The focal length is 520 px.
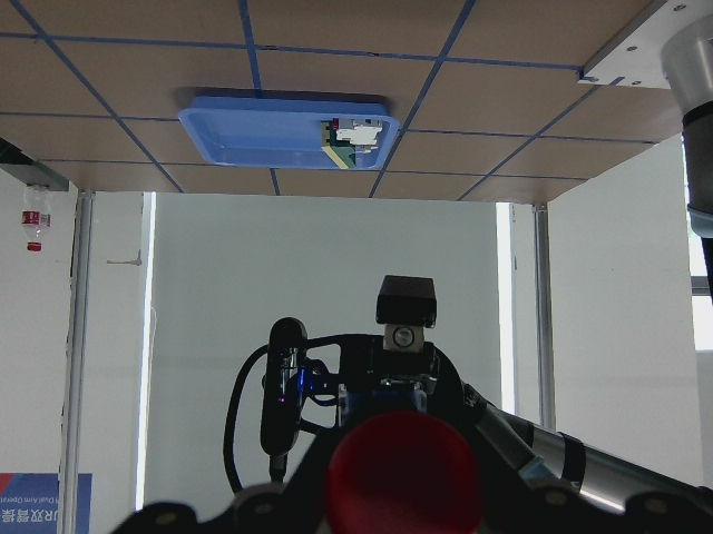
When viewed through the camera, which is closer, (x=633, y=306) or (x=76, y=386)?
(x=76, y=386)

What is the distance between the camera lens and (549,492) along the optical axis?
0.112m

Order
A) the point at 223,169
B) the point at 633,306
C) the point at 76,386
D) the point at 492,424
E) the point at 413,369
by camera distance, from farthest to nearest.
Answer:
the point at 633,306 → the point at 76,386 → the point at 223,169 → the point at 492,424 → the point at 413,369

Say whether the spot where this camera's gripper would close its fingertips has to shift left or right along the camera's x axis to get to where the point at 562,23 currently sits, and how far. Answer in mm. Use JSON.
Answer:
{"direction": "right", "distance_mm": 217}

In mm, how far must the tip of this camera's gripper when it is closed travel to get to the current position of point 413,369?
117

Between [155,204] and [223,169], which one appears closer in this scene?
[223,169]

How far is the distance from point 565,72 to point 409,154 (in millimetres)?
368

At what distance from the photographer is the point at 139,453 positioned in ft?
7.548

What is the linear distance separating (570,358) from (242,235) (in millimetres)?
1660

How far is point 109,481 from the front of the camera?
2285mm

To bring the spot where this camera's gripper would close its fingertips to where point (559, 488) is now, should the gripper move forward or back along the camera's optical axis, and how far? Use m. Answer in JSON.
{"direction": "back", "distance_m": 0.047}

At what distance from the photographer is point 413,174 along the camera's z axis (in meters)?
1.151

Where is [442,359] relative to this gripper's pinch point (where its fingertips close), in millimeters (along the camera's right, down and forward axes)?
(40, -1, 158)

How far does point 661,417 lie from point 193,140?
100.32 inches

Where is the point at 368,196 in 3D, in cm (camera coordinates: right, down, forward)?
(2.4, -18.3, 134.1)

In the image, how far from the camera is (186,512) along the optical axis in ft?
0.351

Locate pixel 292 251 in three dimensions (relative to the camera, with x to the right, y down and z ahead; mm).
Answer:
(-309, -70, 2409)

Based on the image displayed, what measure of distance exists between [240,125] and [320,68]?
0.237 metres

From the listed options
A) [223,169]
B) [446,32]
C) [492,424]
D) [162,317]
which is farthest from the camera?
[162,317]

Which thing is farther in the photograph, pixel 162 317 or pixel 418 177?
pixel 162 317

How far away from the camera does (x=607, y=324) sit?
8.202 ft

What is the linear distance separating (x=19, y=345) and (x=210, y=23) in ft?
7.419

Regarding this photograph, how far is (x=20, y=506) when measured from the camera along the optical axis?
2246mm

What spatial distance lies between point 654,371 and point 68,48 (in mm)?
2698

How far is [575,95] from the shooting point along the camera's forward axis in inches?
30.00

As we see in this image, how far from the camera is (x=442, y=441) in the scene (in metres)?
0.120

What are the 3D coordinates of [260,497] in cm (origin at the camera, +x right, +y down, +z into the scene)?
(-2.1, 5.0, 11.3)
